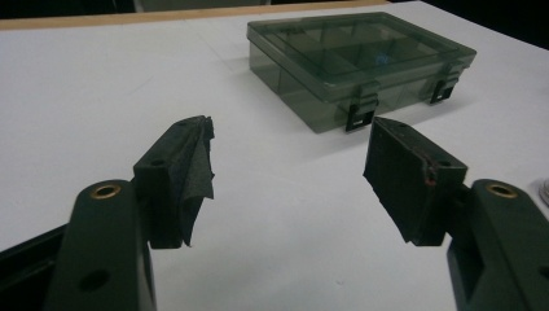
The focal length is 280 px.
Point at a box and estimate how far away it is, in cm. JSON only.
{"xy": [350, 66], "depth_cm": 23.3}
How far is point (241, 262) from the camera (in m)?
0.146
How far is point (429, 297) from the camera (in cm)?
14.3
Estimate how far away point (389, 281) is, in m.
0.147
